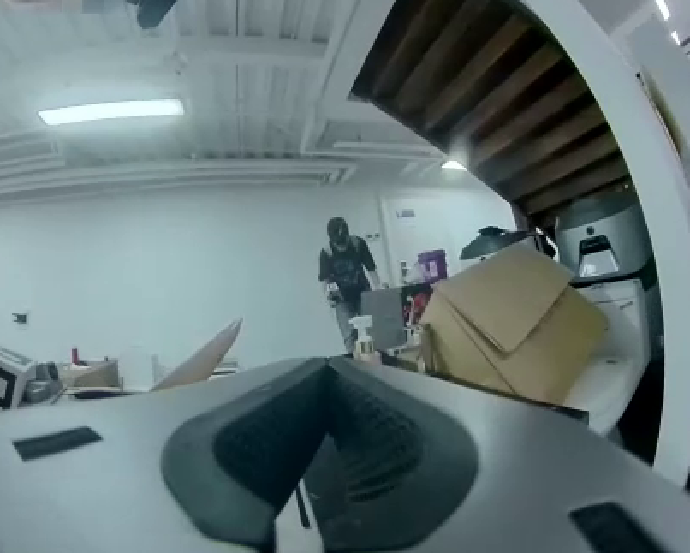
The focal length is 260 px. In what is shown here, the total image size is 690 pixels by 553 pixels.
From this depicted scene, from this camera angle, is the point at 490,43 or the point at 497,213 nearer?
the point at 490,43

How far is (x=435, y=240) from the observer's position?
3588mm

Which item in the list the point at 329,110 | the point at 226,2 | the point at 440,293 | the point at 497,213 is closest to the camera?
the point at 440,293

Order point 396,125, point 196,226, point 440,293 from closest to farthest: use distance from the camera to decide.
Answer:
point 440,293, point 396,125, point 196,226

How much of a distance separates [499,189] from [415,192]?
1491 mm

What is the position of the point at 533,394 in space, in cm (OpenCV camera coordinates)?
(45.9, 30.5, 55.1)

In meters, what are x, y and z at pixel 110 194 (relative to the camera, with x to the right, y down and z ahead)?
(-2.932, -0.910, 2.410)

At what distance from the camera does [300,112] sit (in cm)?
221.4

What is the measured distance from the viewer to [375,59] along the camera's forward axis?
1.599 m

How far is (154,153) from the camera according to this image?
235.0 cm

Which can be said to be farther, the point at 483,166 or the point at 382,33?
the point at 483,166

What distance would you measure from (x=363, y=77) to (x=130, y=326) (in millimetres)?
3505

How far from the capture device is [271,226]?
2.999m

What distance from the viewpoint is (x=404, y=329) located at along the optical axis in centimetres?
128.6

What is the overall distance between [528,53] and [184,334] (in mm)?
3930

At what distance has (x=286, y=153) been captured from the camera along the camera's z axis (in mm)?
2912

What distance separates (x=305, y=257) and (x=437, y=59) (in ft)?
7.946

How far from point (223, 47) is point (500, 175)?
255.5 cm

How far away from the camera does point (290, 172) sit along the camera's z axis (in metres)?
2.712

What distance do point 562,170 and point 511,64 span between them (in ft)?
3.458

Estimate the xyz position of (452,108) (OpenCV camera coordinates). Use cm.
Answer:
(87.1, -128.5, 168.1)

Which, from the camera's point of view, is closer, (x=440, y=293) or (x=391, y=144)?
(x=440, y=293)

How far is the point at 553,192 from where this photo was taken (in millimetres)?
2037
